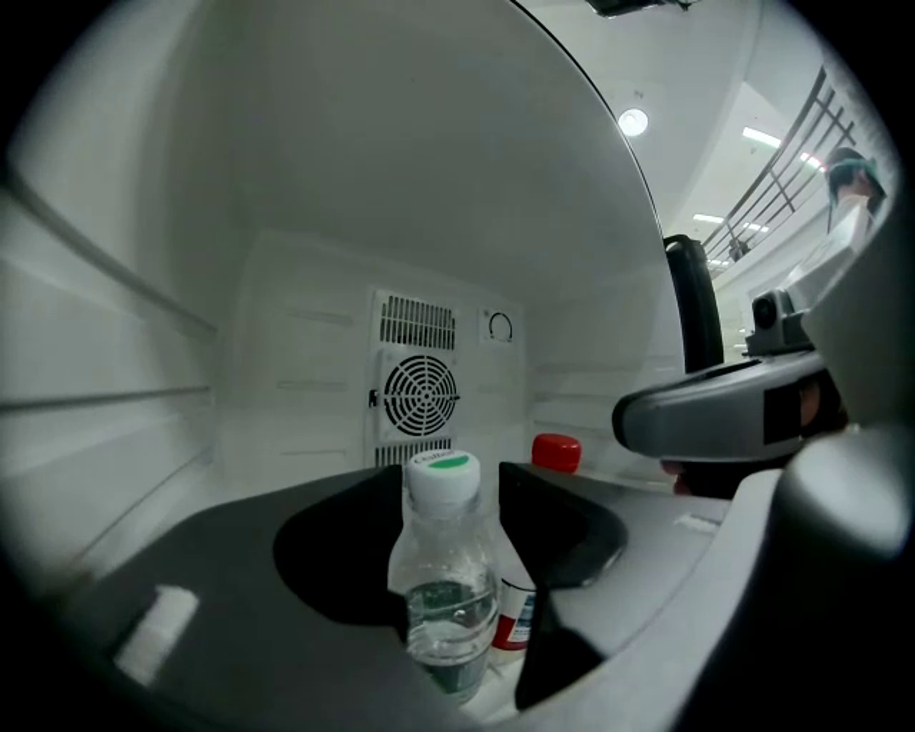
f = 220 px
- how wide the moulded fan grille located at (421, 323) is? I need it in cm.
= 4.4
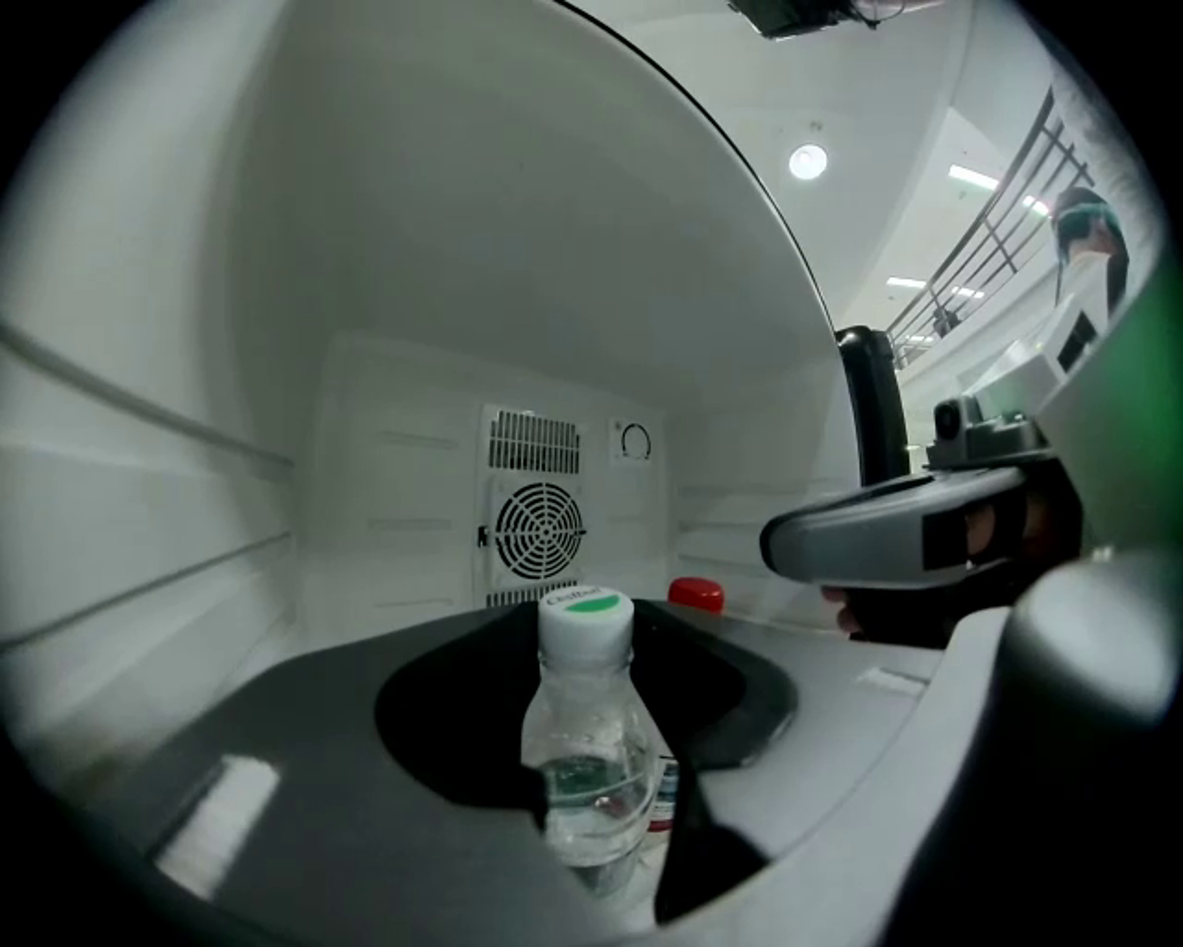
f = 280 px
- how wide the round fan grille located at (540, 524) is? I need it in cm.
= 7.7
